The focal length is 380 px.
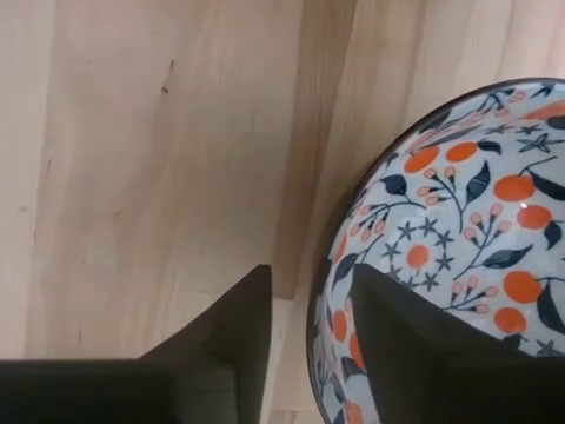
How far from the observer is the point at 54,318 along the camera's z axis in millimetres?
129

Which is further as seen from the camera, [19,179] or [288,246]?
[288,246]

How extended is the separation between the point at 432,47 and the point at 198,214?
106 mm

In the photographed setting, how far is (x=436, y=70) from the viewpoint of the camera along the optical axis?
0.473 ft

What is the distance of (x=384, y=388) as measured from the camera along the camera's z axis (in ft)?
0.269

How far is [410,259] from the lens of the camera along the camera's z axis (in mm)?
147

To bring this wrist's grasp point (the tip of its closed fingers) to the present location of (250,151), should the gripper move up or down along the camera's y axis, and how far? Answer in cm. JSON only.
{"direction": "up", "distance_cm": 4.1}

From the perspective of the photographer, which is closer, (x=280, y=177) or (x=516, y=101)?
(x=516, y=101)

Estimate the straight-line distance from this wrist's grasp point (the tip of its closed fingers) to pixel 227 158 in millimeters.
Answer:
53

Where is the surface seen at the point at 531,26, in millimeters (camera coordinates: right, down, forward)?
(98, -73, 151)

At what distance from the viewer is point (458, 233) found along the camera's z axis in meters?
0.148

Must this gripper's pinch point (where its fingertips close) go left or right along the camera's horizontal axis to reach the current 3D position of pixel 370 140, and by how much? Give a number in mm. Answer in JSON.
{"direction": "right", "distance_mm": 23}

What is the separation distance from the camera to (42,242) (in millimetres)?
123

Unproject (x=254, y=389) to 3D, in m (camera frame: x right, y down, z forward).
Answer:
(-0.005, 0.034, 0.073)

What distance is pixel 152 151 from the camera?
12.6 centimetres

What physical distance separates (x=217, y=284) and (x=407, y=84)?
0.103 m

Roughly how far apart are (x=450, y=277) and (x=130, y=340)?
12.5 cm

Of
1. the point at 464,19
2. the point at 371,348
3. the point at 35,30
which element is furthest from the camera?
the point at 464,19

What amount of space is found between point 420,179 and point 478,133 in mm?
24

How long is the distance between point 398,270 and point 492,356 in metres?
0.089

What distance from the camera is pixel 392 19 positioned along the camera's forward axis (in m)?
0.136

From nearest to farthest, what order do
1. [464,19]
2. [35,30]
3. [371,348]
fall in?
[371,348]
[35,30]
[464,19]

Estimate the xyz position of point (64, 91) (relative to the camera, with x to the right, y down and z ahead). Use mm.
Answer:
(-67, -37, 116)

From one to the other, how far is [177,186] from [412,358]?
0.303 ft

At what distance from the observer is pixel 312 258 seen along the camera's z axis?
14.7 cm

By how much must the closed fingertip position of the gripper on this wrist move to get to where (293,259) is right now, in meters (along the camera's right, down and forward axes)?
(-0.005, -0.001, 0.037)

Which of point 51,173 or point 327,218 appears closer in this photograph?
point 51,173
